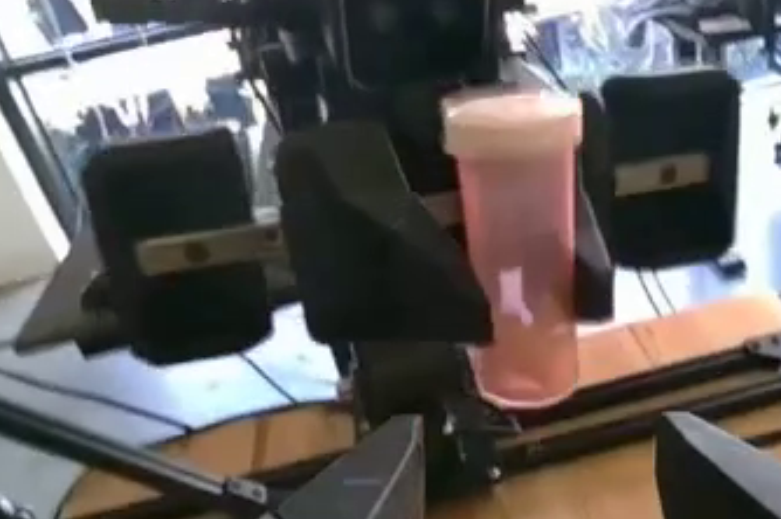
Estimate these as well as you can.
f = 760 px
I need the approach-axis distance from the fingertips to the pale pink bottle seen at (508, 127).
1: 7 in
2: 12 in
3: 4 in
4: 2 in
4: 2 in
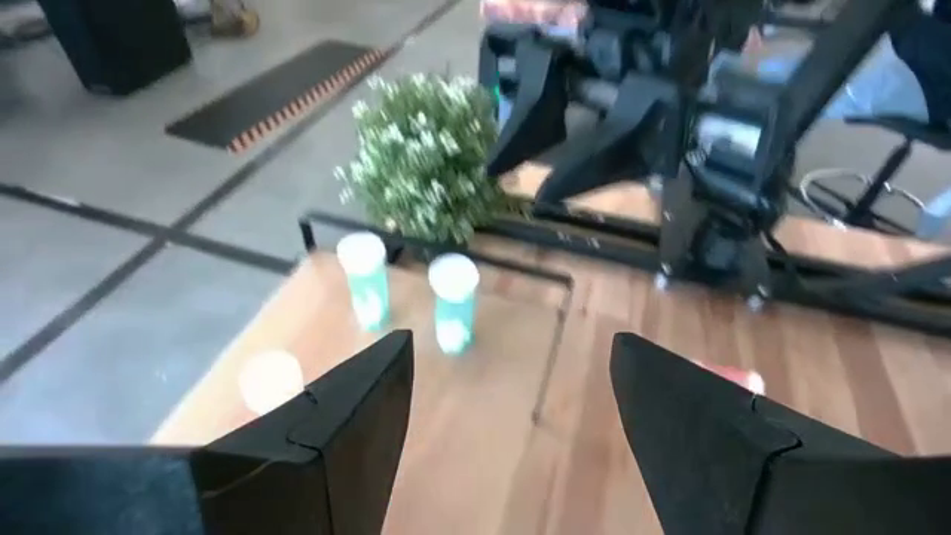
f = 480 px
I need the approach-axis distance from the fingertips to the potted plant.
1: 25 in
2: 13 in
2: 13 in
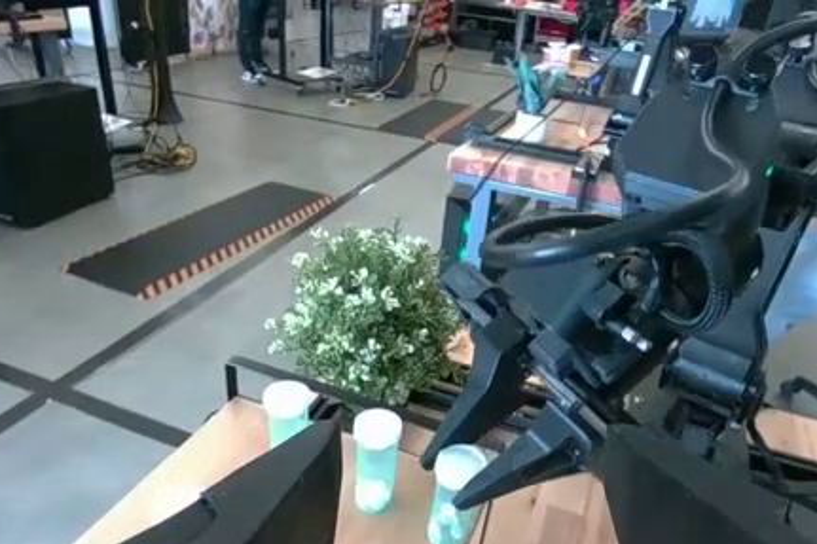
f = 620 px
I need the approach-axis distance from the fingertips to the white cap seen at (376, 425).
1: 8 in
2: 5 in
1: 8 in
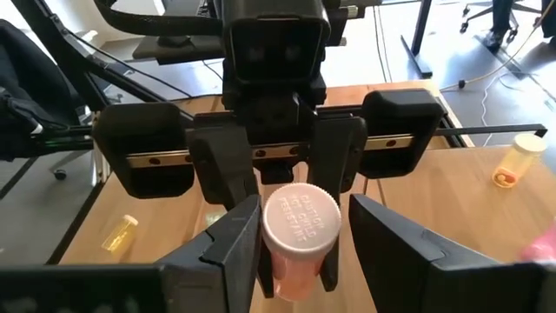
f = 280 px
I need the approach-axis distance from the fingertips to the yellow bottle seen at (527, 149).
1: 2 in
2: 3 in
3: 7 in
3: 7 in
